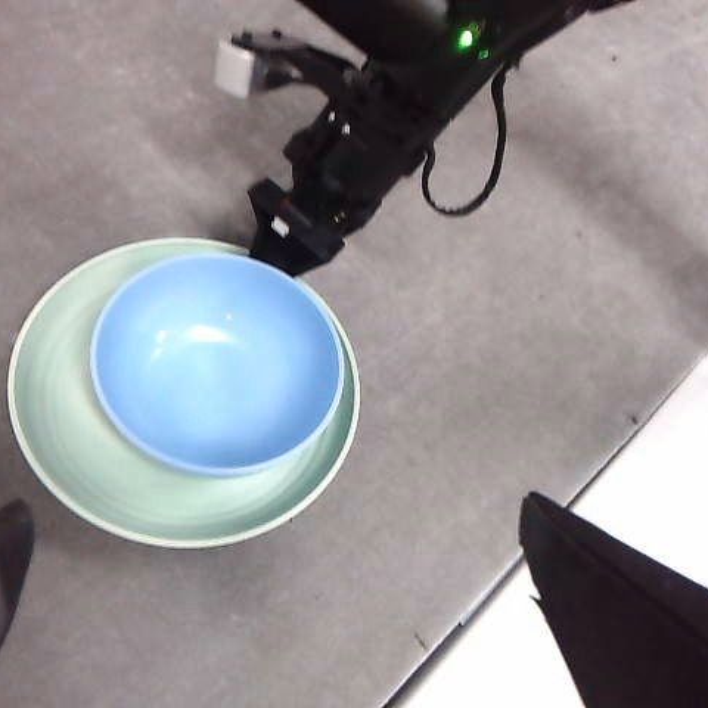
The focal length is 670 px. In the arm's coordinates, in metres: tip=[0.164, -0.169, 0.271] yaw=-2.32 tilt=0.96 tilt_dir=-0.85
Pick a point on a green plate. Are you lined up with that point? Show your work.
Green plate: at (148, 502)
Where the gripper would land if lowered vertically: (212, 700)
Error right in the image ~ -0.039 m
Error up in the image ~ 0.083 m
Image right, in the arm's axes = (cos(yaw), sin(yaw)) = (cos(-2.32), sin(-2.32)) = (-0.681, -0.732)
Image up, in the arm's axes = (-sin(yaw), cos(yaw)) = (0.732, -0.681)
Move = error right * image right + error up * image up = -0.039 * (-0.681, -0.732) + 0.083 * (0.732, -0.681) = (0.087, -0.028) m
Target = tip + move = (0.164, -0.169) + (0.087, -0.028) = (0.251, -0.197) m
Distance to move = sqrt(0.087**2 + (-0.028)**2) = 0.091 m
Lined up (within 0.02 m)? 0.091 >= 0.02, so no
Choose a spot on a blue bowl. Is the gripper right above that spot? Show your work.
Blue bowl: at (217, 357)
Where the gripper would land if lowered vertically: (212, 700)
Error right in the image ~ -0.007 m
Error up in the image ~ 0.182 m
Image right, in the arm's axes = (cos(yaw), sin(yaw)) = (cos(-2.32), sin(-2.32)) = (-0.681, -0.732)
Image up, in the arm's axes = (-sin(yaw), cos(yaw)) = (0.732, -0.681)
Move = error right * image right + error up * image up = -0.007 * (-0.681, -0.732) + 0.182 * (0.732, -0.681) = (0.138, -0.119) m
Target = tip + move = (0.164, -0.169) + (0.138, -0.119) = (0.302, -0.288) m
Distance to move = sqrt(0.138**2 + (-0.119)**2) = 0.182 m
Lined up (within 0.02 m)? 0.182 >= 0.02, so no
